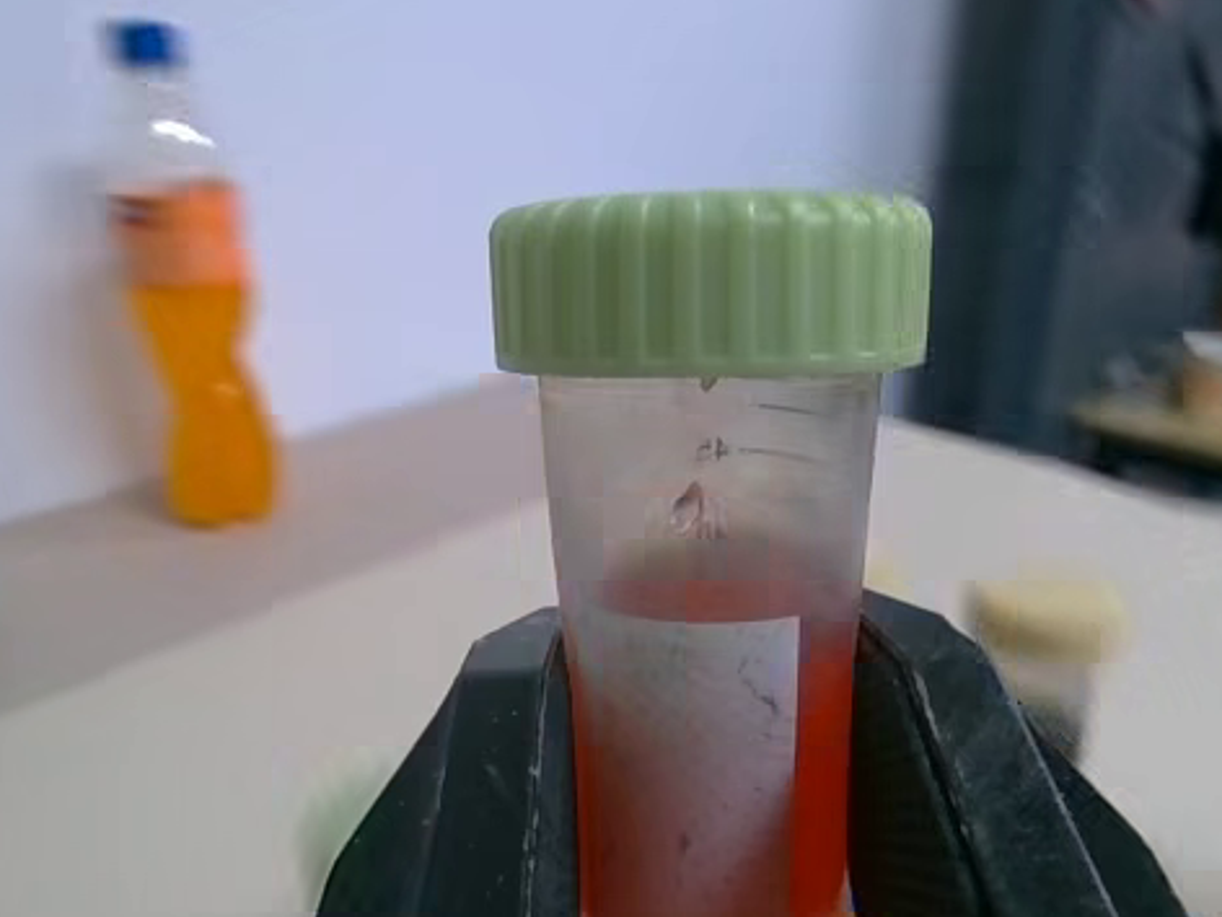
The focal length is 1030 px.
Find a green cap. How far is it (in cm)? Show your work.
Location: (630, 286)
Opposite edges: (493, 284), (928, 284)
Apparent size = 928 − 493 = 435 px
Real size ≈ 3.2 cm
Distance from the camera = focal length × real size ÷ apparent size = 1030 × 3.2 ÷ 435 = 7.6 cm
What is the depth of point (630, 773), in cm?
8.3
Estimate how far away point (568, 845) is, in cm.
7.8
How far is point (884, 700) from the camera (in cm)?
7.7
